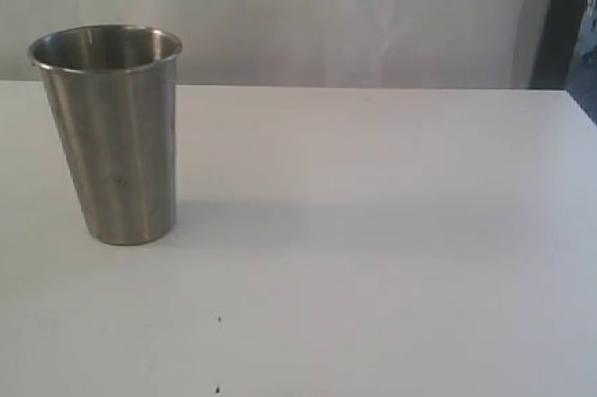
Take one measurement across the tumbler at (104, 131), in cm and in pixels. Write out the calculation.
Actual size ≈ 14.0 cm
Edges: (104, 25), (104, 242)
Size in pixels = 242 - 25 = 217 px
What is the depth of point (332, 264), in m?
0.44
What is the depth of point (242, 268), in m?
0.44
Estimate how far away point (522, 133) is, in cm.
61.8
